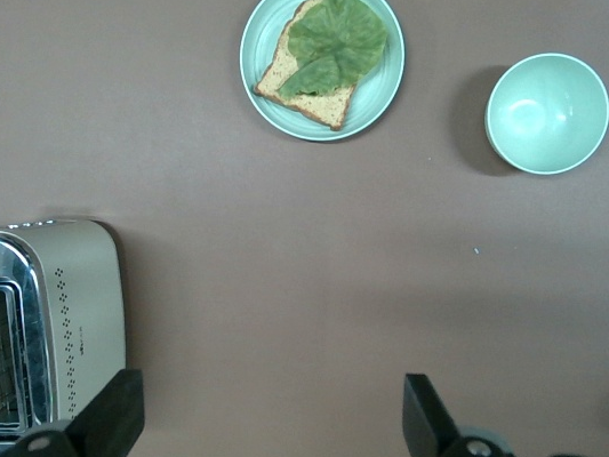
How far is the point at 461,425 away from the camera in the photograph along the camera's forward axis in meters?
0.592

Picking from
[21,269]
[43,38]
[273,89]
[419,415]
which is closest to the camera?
[419,415]

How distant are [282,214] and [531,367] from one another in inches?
15.15

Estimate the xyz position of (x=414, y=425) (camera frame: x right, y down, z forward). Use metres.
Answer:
(0.034, 0.060, 0.135)

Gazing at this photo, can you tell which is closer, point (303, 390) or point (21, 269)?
point (21, 269)

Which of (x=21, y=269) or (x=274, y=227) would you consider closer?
(x=21, y=269)

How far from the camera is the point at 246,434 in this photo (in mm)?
609

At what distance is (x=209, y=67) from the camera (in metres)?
0.566

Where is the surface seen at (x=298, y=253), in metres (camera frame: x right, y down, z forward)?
(-0.008, 0.032, 0.582)

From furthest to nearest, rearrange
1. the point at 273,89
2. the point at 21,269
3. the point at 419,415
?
the point at 273,89, the point at 21,269, the point at 419,415

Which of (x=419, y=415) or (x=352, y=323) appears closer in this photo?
(x=419, y=415)

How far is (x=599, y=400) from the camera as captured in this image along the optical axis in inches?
22.81

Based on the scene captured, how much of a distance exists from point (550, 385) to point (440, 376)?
5.67 inches

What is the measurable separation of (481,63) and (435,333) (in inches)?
13.69

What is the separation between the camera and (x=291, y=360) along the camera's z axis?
596 millimetres

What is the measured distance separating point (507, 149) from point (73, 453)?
1.794 feet

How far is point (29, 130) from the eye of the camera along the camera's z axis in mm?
585

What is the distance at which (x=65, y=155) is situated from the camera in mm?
585

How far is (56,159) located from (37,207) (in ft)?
0.234

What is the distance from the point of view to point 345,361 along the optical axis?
592 millimetres

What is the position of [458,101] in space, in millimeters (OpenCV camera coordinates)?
(193, -160, 555)

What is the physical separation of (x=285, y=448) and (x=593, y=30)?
0.669 metres

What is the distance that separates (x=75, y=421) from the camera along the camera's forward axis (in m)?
0.117
